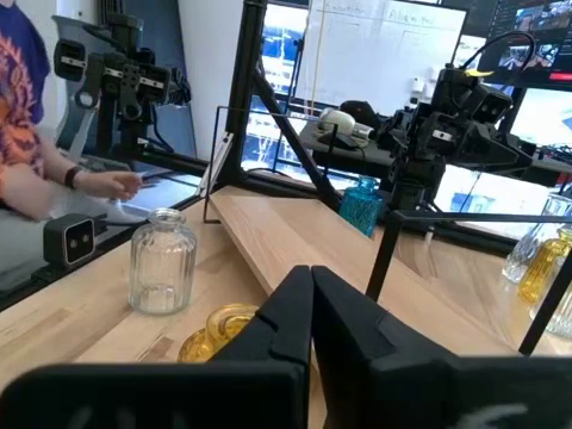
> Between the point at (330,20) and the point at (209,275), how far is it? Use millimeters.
Approximately 3111 mm.
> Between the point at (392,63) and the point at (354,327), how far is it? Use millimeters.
Approximately 3357 mm.
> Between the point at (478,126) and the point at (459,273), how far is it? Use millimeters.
Approximately 230 mm.
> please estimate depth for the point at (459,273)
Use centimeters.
Approximately 61.7 cm.
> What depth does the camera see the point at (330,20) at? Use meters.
Approximately 3.082 m.
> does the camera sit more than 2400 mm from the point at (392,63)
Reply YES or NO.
YES.
